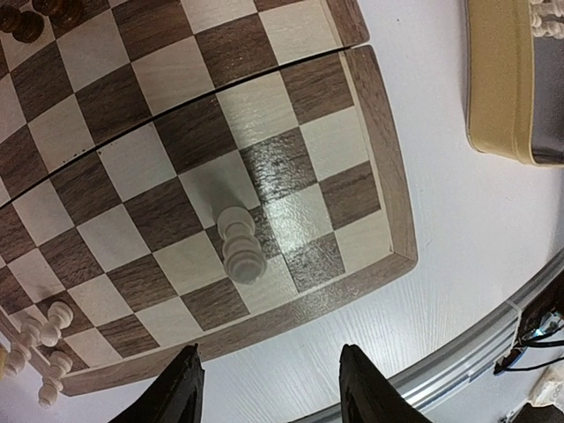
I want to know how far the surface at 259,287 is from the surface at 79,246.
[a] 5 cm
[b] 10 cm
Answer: [b] 10 cm
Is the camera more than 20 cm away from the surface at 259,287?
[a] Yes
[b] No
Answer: [b] No
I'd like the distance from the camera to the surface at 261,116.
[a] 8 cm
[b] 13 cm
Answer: [b] 13 cm
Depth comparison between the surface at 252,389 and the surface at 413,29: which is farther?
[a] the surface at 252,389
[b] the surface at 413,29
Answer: [a] the surface at 252,389
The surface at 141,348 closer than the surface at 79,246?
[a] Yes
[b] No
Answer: [b] No
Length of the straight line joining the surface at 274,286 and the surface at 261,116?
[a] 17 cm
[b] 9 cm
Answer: [b] 9 cm
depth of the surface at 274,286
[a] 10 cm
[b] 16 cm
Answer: [b] 16 cm
